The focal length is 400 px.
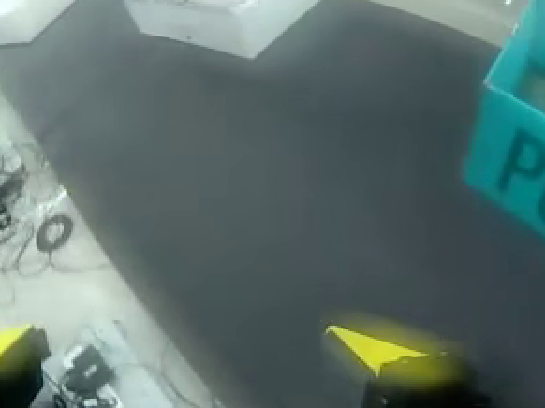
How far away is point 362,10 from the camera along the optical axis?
733 millimetres

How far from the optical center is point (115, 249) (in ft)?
1.719

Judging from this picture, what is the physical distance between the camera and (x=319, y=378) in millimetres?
387

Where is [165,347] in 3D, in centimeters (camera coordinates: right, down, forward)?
(-32.3, 45.9, 116.7)

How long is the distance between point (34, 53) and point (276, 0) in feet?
2.619

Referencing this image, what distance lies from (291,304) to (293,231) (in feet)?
0.310

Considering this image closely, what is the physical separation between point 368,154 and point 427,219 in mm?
127

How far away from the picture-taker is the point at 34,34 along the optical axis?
107.5 cm

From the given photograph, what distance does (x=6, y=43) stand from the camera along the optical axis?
1.130 m

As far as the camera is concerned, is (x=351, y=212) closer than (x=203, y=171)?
Yes

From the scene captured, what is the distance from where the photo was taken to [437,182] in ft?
1.603

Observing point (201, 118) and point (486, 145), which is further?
point (201, 118)

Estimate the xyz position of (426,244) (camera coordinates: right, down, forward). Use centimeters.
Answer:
(18.5, 4.8, 44.8)

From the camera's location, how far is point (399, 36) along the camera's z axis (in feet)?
2.185

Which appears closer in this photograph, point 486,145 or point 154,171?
point 486,145

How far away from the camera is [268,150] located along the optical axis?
1.877ft

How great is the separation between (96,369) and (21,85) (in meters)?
0.871
